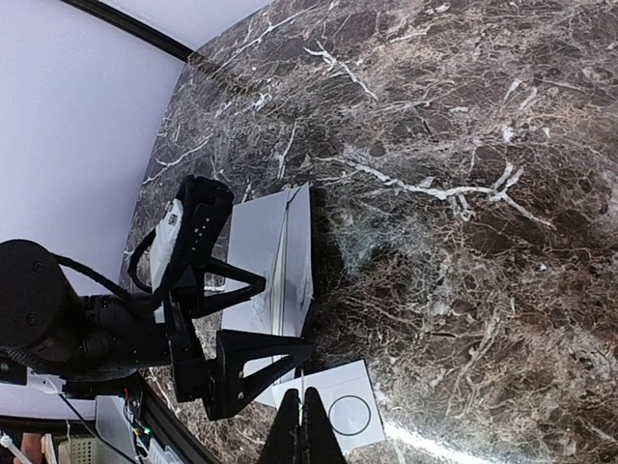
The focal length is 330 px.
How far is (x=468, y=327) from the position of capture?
196 millimetres

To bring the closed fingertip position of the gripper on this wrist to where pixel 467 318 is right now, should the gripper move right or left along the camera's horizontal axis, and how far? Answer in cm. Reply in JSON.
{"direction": "right", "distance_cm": 11.2}

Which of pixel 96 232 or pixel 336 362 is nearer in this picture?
pixel 336 362

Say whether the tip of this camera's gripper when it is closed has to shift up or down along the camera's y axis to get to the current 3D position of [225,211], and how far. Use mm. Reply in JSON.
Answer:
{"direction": "up", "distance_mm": 65}

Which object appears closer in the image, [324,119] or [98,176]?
[324,119]

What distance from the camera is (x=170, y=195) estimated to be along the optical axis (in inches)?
21.97

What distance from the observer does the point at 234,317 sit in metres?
0.354

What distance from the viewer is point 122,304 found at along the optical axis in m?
0.197

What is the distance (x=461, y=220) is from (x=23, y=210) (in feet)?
2.537

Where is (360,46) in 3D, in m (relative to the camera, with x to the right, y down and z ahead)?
(0.068, -0.207, 0.326)

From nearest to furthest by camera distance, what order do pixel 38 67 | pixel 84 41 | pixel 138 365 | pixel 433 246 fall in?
pixel 138 365
pixel 433 246
pixel 38 67
pixel 84 41

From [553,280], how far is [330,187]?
20.7 centimetres

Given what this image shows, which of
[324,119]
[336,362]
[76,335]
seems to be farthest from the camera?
[324,119]

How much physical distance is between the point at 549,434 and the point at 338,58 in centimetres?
40.1

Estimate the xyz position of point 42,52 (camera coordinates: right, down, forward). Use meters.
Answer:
(-0.583, -0.406, 0.512)

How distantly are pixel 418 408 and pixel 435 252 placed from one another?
0.372ft

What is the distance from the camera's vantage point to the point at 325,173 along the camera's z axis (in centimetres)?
31.7

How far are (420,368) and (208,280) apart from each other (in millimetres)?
289

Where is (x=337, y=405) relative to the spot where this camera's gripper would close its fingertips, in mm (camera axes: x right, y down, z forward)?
(30, 90, 152)

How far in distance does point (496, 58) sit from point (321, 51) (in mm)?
221

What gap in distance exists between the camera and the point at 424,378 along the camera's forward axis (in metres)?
0.207

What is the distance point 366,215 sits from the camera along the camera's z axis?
0.274m

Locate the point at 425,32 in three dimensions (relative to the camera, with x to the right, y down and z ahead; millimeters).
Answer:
(124, -198, 270)

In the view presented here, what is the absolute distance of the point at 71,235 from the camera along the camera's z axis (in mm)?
619

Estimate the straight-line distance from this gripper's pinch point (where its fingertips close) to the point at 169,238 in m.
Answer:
0.131

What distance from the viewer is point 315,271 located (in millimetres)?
298
